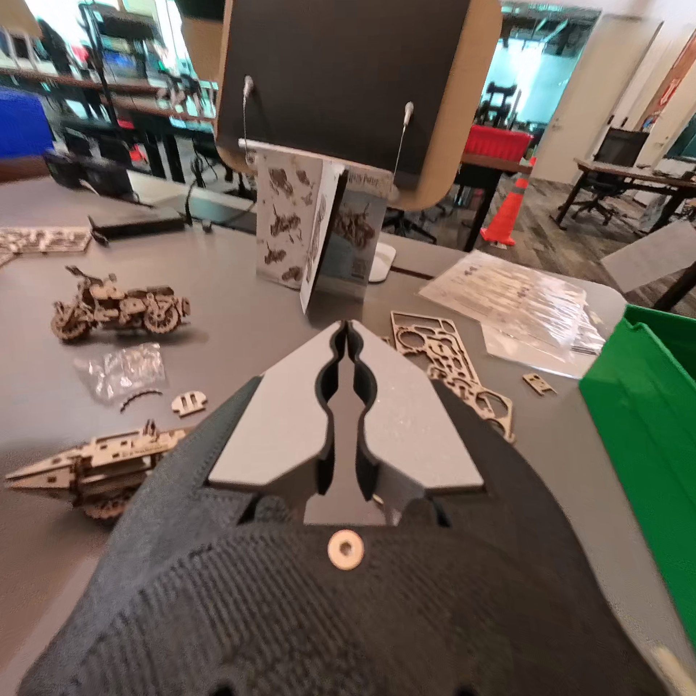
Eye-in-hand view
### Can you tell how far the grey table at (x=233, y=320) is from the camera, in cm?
around 35.7 centimeters

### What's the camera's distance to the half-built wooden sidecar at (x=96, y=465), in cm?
around 16.6 centimeters

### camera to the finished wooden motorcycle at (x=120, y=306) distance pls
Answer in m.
around 0.300 meters

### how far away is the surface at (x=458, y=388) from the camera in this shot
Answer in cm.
around 31.0 centimeters

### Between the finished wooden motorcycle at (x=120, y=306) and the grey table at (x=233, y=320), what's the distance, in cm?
around 11.0 centimeters

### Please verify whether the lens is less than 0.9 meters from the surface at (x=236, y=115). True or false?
true

